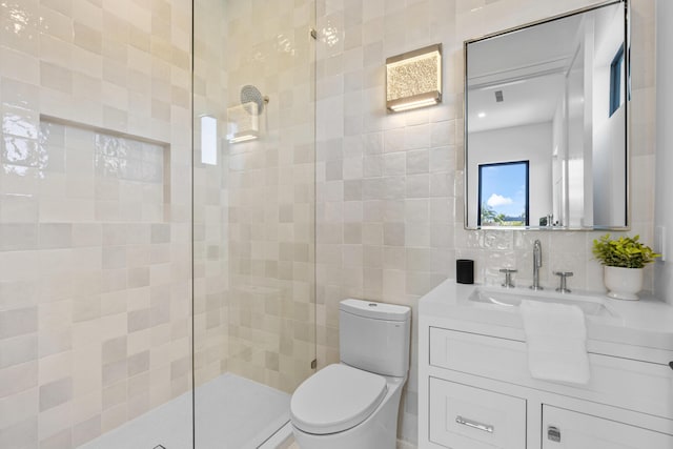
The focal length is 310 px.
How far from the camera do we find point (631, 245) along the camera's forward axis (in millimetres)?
1134

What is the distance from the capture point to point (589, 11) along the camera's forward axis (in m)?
1.27

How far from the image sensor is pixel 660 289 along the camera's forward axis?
113 cm

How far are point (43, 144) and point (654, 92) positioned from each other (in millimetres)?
2631

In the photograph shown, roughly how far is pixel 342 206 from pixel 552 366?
1229 millimetres

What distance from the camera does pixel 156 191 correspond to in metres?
1.96

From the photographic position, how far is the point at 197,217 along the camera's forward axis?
1272 mm

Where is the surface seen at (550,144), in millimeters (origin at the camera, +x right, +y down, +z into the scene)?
(939, -351, 1358)

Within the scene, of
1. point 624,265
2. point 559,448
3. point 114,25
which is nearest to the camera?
point 559,448

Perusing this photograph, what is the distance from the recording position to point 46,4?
4.77ft

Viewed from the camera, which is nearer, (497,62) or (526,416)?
(526,416)

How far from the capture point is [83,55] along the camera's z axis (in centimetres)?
158

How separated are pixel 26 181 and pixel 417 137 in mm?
1880

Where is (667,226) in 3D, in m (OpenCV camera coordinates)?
(1.16, 0.01, 1.08)

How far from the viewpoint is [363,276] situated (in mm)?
1775

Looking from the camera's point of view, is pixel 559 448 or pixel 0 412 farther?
pixel 0 412

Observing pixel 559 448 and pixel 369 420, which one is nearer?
pixel 559 448

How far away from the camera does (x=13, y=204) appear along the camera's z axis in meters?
1.38

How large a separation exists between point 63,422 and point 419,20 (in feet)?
8.85

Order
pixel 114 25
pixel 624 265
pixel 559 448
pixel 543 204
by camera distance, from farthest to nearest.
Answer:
pixel 114 25 > pixel 543 204 > pixel 624 265 > pixel 559 448

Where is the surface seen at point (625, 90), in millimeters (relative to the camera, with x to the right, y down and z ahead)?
(1126, -521, 1208)

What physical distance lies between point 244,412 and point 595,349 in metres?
1.49

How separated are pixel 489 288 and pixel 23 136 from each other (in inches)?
86.8
